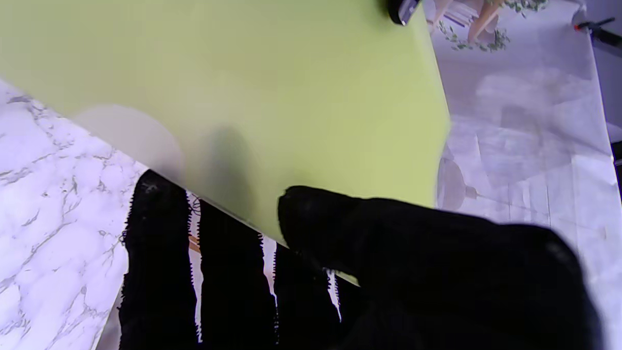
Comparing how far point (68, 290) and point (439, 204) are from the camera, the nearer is point (68, 290).
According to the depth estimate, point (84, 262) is 303 millimeters from the camera.
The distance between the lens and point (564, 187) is 703 millimeters.
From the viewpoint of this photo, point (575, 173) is 723 millimeters away.
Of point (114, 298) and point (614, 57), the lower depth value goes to point (114, 298).
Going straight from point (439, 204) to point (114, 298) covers 633 millimeters.
